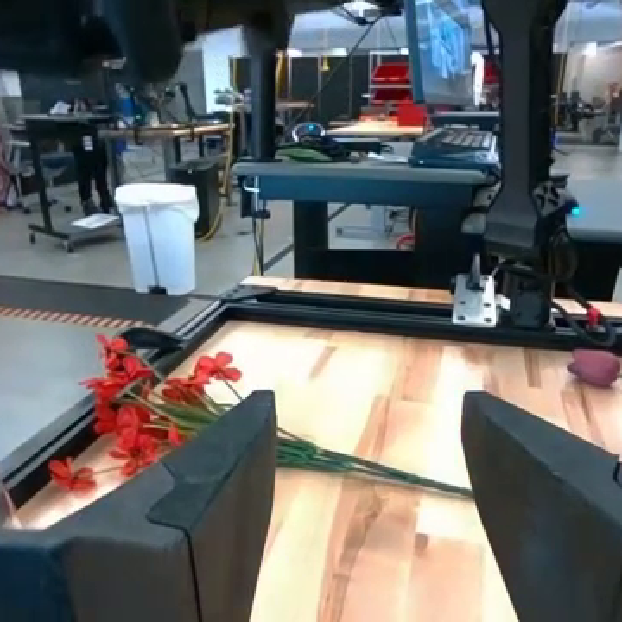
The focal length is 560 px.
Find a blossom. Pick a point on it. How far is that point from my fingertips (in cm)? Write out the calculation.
Where the fingertips would meet: at (373, 413), depth ≈ 11.0 cm
Blossom: at (71, 477), depth ≈ 40.7 cm
Ahead = object depth - fingertip depth = 40.7 - 11.0 = 29.7 cm
Right of the fingertips ≈ -19.3 cm
Down from the fingertips ≈ 10.0 cm
Total distance = √(ahead² + right² + down²) = √(29.7² + (-19.3)² + 10.0²) = 36.8 cm
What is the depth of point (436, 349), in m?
0.623
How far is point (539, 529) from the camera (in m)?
0.076
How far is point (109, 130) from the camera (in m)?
4.224
